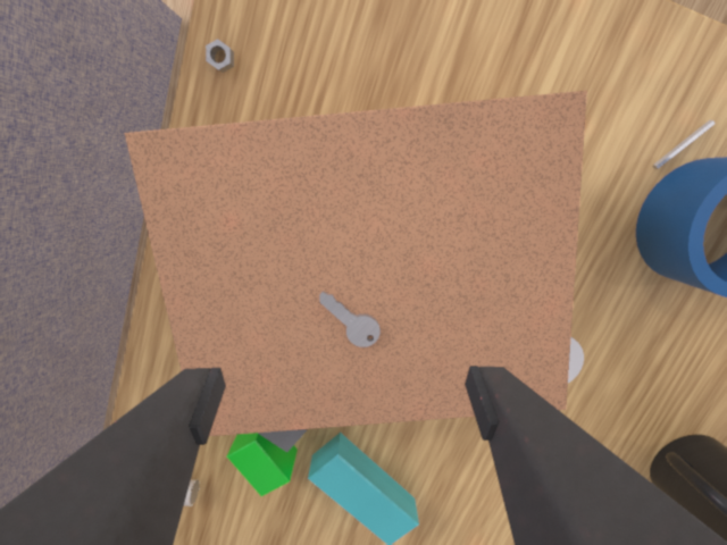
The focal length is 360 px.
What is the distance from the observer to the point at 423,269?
192mm

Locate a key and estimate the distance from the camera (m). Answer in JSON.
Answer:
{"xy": [352, 321], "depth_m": 0.195}

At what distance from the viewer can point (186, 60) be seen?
0.834ft

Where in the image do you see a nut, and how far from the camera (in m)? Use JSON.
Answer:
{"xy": [212, 51], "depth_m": 0.248}

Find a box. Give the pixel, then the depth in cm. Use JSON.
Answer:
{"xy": [375, 239], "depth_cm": 18.8}

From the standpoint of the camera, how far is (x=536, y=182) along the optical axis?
180mm

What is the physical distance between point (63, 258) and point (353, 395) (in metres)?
0.75

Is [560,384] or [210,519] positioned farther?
[210,519]

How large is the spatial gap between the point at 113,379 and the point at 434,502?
104.1 cm

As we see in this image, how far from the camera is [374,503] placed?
1.035 feet

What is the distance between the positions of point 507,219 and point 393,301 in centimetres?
7.2

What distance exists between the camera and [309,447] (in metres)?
0.34

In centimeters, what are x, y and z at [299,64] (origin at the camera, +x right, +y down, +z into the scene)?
(-4.5, -14.6, 25.5)

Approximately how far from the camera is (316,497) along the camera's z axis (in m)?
0.35

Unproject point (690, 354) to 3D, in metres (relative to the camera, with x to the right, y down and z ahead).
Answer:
(0.281, 0.071, 0.313)

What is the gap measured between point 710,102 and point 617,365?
211 millimetres

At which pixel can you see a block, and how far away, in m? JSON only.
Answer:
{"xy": [261, 462], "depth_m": 0.294}

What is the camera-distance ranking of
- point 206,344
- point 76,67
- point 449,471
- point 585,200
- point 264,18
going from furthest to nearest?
1. point 76,67
2. point 449,471
3. point 585,200
4. point 264,18
5. point 206,344

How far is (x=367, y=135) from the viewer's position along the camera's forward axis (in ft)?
0.57

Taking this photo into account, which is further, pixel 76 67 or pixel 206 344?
pixel 76 67

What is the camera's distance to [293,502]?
353 millimetres
